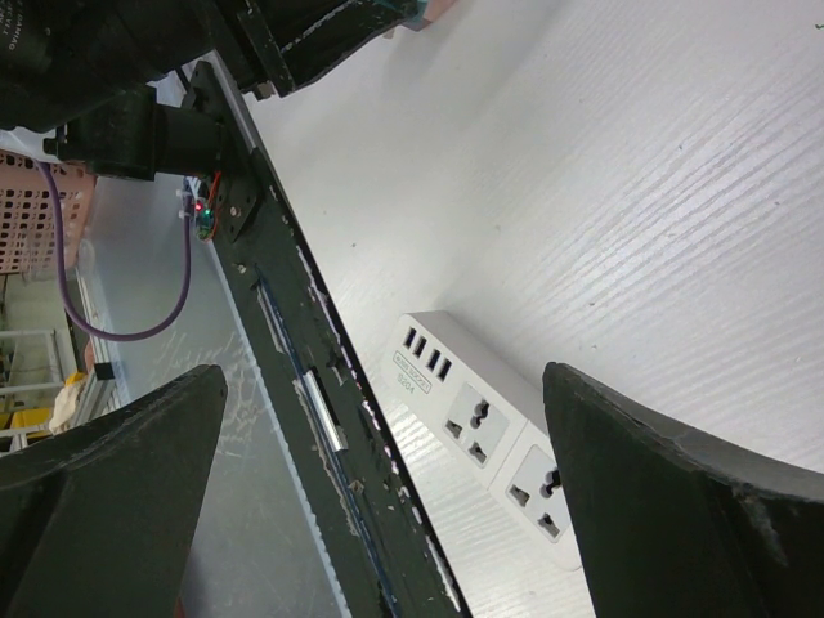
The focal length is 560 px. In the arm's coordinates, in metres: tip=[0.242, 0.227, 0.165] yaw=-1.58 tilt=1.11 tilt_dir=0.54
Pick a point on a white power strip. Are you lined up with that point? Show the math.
White power strip: pixel (478, 404)
Going straight down, the gripper lands at: (631, 342)
Gap right in the image ≈ -0.068 m
Gap up in the image ≈ -0.034 m
Image right, in the arm's axes = (cos(yaw), sin(yaw)) = (cos(-1.58), sin(-1.58)) = (-0.009, -1.000)
Image up, in the arm's axes = (-sin(yaw), cos(yaw)) = (1.000, -0.009)
Move = gap right × image right + gap up × image up = -0.068 × (-0.009, -1.000) + (-0.034) × (1.000, -0.009) = (-0.033, 0.068) m
Goal = tip + move = (0.242, 0.227) + (-0.033, 0.068) = (0.209, 0.295) m
Length of the move = √((-0.033)² + 0.068²) = 0.076 m
Lined up (within 0.02 m)? 0.076 ≥ 0.02, so no
